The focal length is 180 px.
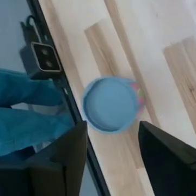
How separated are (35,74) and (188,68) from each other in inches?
7.82

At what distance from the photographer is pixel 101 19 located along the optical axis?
0.252 meters

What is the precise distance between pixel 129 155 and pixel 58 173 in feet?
0.708

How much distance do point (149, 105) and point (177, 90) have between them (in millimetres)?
40

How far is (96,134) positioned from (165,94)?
4.67 inches

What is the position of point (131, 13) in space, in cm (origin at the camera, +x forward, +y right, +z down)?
(23.3, 4.4, -11.1)

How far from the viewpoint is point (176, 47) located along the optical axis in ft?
0.702

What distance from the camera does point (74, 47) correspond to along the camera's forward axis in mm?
276

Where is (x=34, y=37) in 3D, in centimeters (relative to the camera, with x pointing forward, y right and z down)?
(26.6, -9.6, -9.1)

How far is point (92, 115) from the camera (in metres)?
0.210

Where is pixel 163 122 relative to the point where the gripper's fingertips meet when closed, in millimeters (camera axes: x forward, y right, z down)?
(120, 74, 12)

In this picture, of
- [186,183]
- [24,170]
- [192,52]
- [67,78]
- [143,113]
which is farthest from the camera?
[67,78]

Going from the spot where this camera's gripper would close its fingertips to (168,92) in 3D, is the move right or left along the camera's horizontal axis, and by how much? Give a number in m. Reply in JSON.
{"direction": "right", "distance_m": 0.078}

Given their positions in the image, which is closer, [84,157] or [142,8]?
[84,157]

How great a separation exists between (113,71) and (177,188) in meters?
0.200

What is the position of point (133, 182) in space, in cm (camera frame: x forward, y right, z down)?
(25.5, 5.1, 12.2)

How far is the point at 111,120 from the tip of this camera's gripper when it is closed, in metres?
0.094

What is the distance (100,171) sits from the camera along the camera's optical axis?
27.8cm

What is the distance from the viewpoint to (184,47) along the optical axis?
0.210 meters

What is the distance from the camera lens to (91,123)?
0.205 m

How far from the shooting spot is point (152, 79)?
0.230 m

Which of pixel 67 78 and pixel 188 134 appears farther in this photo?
pixel 67 78

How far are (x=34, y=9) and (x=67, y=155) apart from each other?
0.311 m

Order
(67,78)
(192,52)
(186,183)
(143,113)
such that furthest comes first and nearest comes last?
(67,78), (143,113), (192,52), (186,183)

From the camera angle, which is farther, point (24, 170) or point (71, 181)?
point (71, 181)

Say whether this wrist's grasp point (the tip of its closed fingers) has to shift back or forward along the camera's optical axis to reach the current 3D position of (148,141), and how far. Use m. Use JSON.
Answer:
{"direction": "back", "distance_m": 0.018}

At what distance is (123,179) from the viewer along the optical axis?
26.2cm
